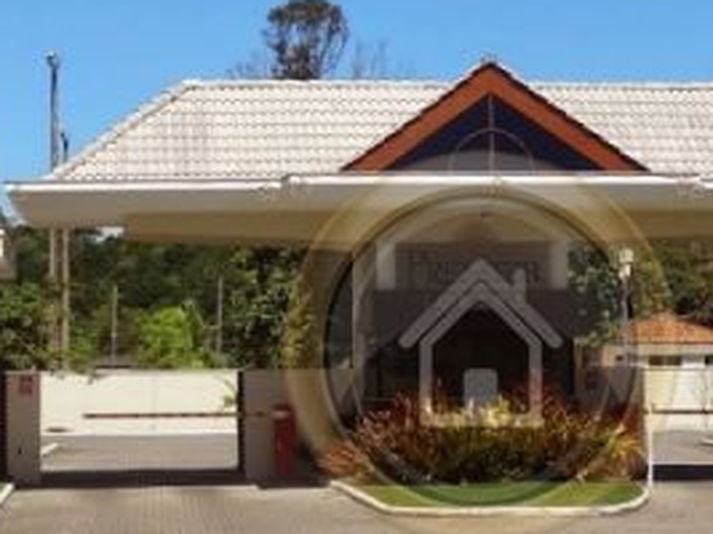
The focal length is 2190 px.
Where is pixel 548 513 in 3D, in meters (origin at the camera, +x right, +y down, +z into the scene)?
(2.58, 3.31, 29.16)

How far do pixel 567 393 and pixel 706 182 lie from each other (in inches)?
257

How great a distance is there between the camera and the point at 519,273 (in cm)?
4061

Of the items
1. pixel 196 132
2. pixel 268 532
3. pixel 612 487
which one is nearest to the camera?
pixel 268 532

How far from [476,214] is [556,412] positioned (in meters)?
5.39

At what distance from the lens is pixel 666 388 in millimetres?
74104

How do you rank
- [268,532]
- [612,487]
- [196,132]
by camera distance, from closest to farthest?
[268,532] < [612,487] < [196,132]

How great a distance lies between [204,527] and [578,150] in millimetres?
10362

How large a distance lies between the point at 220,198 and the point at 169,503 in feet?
17.4

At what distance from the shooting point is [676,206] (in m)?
37.1

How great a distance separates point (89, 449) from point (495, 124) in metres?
24.9

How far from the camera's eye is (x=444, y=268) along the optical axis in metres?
40.3

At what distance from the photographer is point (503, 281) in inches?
1590

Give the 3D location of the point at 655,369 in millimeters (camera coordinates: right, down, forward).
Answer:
(10515, 3607, 76445)

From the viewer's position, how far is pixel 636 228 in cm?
3946

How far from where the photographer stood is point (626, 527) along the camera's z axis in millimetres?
27774

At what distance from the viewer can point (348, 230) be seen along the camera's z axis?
39.9 m

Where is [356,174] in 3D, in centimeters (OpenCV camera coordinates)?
(1, -148, 3539)

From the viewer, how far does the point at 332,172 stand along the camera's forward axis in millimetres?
35537

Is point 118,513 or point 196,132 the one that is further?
point 196,132

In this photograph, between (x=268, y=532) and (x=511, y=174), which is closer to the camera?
(x=268, y=532)

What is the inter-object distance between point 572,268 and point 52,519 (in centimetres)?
1699
